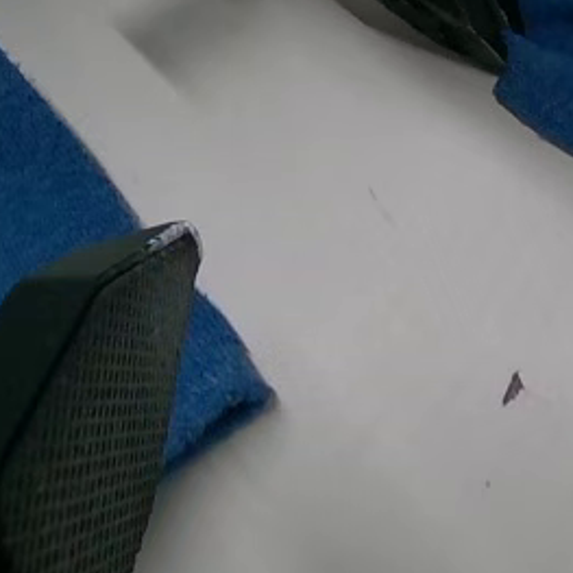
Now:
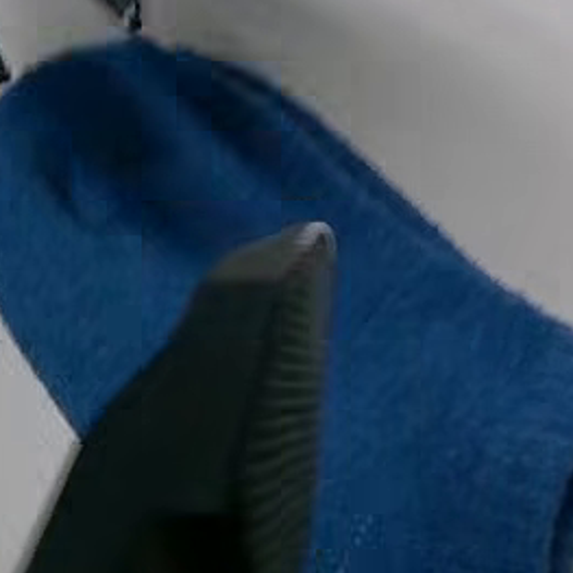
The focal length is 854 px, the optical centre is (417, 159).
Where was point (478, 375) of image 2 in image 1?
hidden
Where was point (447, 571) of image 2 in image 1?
hidden
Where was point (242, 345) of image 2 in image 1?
on the gripper
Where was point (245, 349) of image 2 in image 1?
on the gripper
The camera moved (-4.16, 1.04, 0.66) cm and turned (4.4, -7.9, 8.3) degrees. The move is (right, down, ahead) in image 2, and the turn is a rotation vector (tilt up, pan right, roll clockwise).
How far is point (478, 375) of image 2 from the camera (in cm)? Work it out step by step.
In image 1: hidden, so can't triangulate
Estimated depth ≈ 15.5 cm
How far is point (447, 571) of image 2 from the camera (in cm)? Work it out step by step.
In image 1: hidden, so can't triangulate
Estimated depth ≈ 13.5 cm
